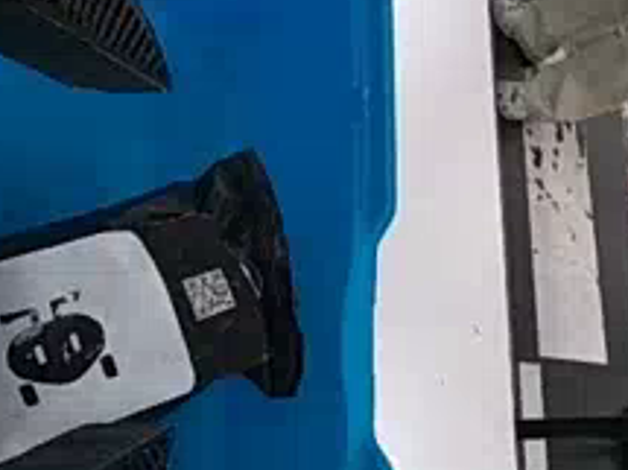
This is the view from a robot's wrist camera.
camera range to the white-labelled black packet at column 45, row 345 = 7.4 in
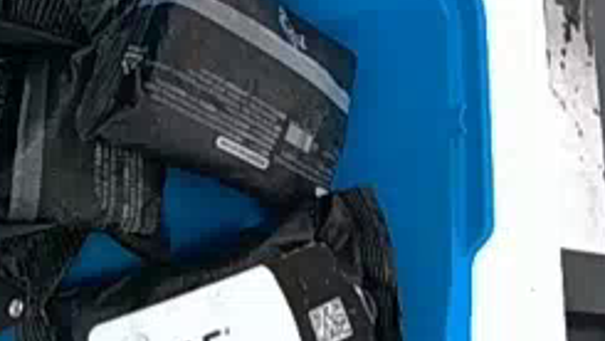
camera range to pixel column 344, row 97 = 8.5 in
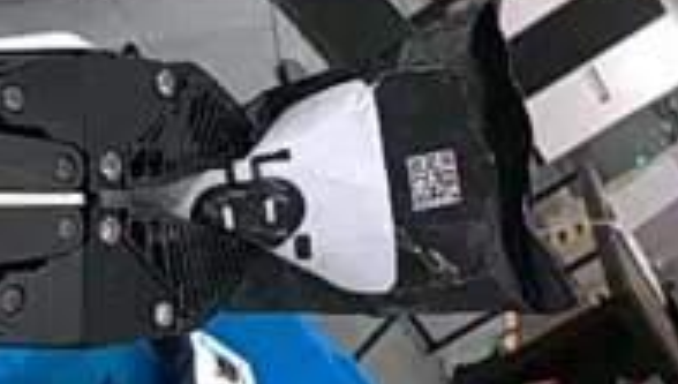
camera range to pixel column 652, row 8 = 243.4 in
